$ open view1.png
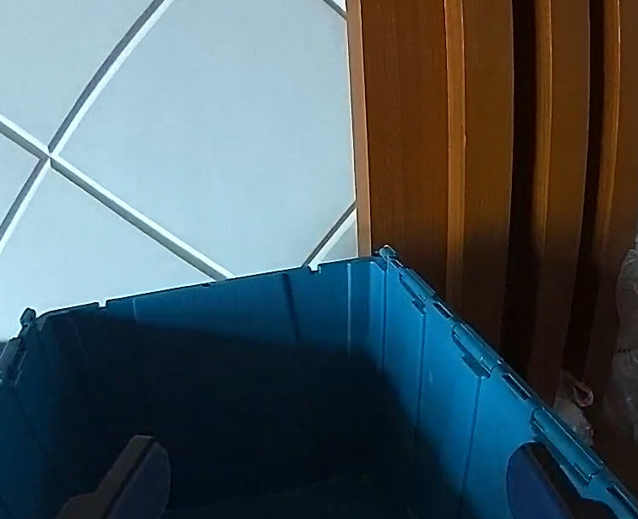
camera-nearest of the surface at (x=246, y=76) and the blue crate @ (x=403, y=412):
the blue crate @ (x=403, y=412)
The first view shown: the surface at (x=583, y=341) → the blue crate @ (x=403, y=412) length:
538 millimetres
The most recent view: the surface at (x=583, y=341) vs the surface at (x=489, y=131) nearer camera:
the surface at (x=489, y=131)
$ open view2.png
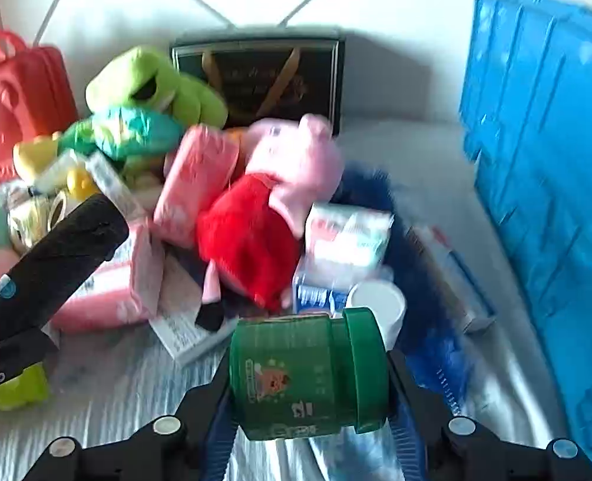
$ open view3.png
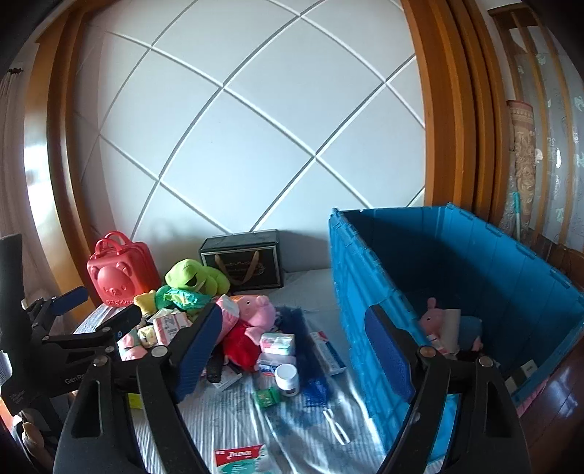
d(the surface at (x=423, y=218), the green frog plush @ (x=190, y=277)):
707 millimetres
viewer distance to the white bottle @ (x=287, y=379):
383 millimetres
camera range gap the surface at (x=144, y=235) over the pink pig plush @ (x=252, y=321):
304 millimetres
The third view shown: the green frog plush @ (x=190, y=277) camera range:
584 millimetres
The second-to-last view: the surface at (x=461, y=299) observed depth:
310 millimetres
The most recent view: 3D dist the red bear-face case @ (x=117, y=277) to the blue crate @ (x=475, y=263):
1132 millimetres
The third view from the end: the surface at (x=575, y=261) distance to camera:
776 millimetres
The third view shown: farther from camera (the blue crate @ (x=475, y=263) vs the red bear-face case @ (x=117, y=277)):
the red bear-face case
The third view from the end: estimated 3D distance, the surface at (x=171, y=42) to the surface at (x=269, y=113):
175 millimetres
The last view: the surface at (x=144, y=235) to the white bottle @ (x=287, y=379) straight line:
816 millimetres
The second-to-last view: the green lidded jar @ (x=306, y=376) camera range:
90 millimetres
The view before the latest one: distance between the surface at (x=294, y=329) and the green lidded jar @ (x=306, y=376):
15 millimetres
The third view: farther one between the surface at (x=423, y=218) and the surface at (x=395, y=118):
the surface at (x=395, y=118)
